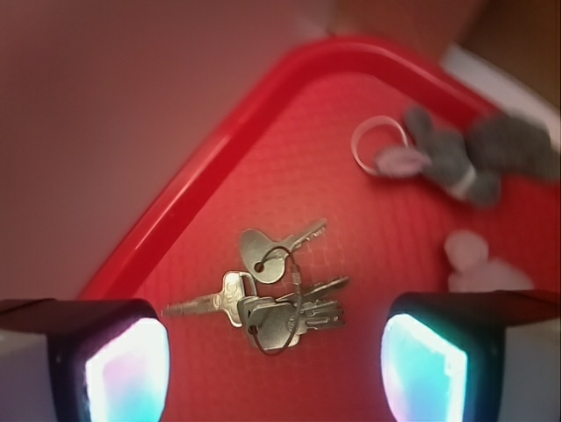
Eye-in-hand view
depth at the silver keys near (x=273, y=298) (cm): 16.2
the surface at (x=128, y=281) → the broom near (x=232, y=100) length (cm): broom not visible
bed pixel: not in frame
